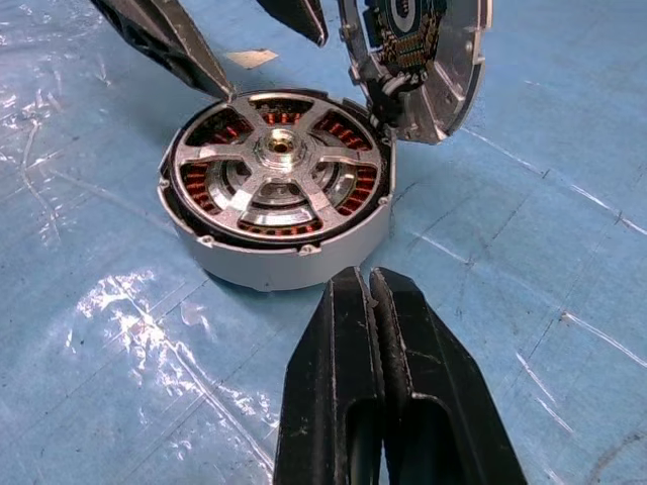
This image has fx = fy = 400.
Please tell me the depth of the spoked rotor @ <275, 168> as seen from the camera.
15 cm.
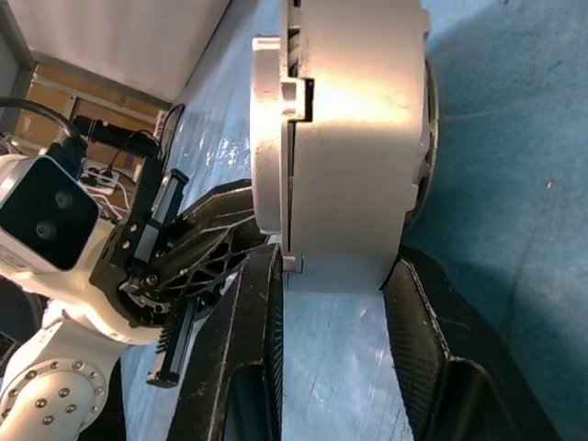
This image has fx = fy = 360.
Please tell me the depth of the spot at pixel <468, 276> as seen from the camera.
9 cm.
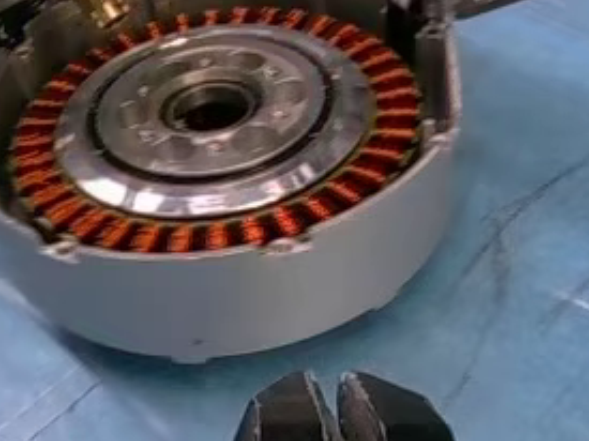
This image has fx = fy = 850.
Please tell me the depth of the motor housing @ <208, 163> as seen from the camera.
15 cm.
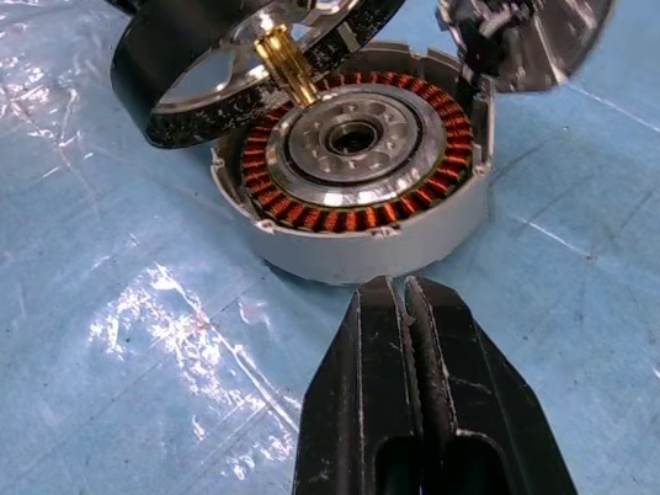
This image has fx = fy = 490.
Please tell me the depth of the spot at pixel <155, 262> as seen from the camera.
17 cm.
